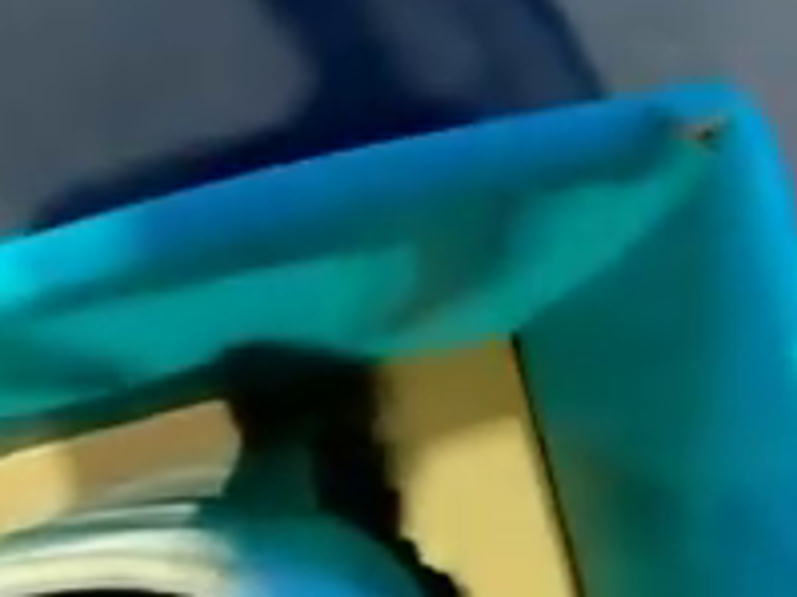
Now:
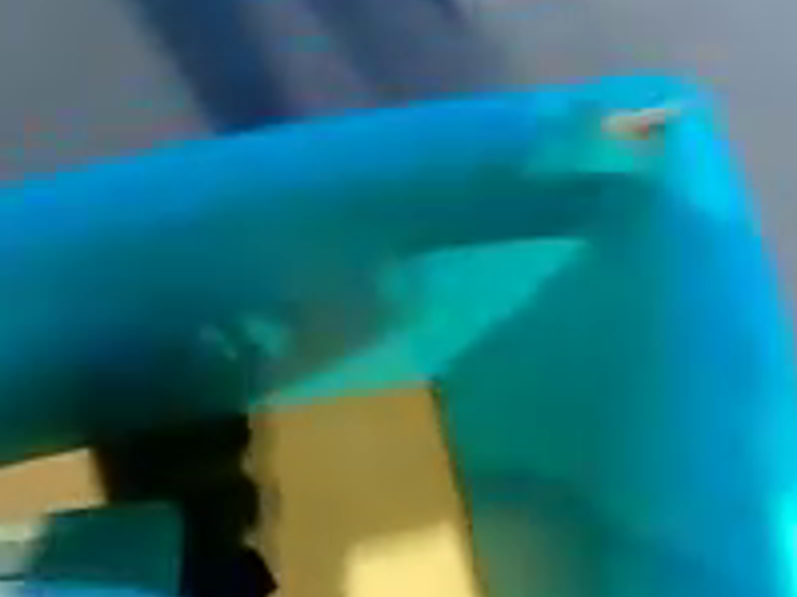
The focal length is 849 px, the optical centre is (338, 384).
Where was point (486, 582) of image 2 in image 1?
[568, 525]
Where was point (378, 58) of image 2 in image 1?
[449, 32]
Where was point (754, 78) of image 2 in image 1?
out of view
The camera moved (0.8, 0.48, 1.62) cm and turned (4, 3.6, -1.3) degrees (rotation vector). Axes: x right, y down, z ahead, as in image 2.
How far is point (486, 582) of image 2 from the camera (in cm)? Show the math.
Match in image 1: (568, 525)
Lens distortion: too large to triangulate
Depth ~ 21.1 cm
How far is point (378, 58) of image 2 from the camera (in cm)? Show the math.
Match in image 1: (449, 32)
Lens distortion: too large to triangulate
Depth ~ 23.9 cm
